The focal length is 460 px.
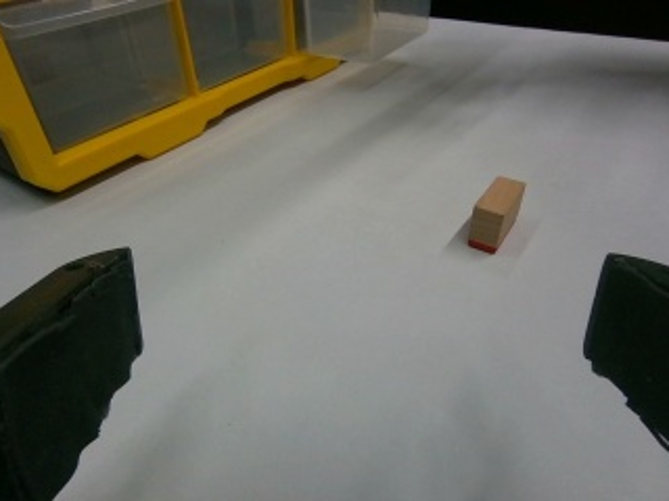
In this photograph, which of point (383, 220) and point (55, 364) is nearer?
point (55, 364)

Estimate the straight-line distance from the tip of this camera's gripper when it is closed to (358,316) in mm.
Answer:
90

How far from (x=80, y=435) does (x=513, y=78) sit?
1.514ft

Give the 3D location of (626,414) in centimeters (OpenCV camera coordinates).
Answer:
(10.3, 5.8, 16.3)

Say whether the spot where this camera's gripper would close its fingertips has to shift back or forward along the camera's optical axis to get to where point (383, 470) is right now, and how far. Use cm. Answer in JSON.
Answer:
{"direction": "forward", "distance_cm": 3.4}

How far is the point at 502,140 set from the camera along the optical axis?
13.05 inches

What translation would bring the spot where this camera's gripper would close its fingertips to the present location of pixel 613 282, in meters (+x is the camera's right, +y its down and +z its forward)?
(0.046, -0.001, -0.027)

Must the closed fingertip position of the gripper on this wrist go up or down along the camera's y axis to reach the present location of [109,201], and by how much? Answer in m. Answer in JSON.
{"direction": "up", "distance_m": 0.038}

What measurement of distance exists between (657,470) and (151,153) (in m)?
0.32

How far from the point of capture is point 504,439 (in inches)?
6.13

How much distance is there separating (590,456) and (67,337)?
0.526 feet

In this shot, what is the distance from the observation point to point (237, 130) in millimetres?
354

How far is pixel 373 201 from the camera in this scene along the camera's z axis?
27.3 cm

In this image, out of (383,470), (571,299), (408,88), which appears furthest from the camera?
(408,88)

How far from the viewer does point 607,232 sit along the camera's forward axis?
24.5 cm

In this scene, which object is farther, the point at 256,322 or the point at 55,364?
the point at 256,322

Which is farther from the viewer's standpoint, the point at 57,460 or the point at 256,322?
the point at 256,322

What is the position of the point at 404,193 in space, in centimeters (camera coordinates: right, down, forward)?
(4.2, -3.5, 27.9)

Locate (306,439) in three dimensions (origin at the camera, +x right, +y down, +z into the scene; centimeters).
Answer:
(-1.0, 6.5, 15.6)

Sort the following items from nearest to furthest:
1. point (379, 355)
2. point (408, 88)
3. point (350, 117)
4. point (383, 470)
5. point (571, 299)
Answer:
1. point (383, 470)
2. point (379, 355)
3. point (571, 299)
4. point (350, 117)
5. point (408, 88)

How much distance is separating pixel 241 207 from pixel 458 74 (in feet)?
0.94

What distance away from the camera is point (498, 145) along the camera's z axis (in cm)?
32.6

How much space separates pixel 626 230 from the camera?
246 millimetres

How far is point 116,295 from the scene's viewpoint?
3.13 inches

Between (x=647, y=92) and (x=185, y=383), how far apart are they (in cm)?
44.0

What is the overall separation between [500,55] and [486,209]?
34.8 cm

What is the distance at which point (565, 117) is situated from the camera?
0.36 m
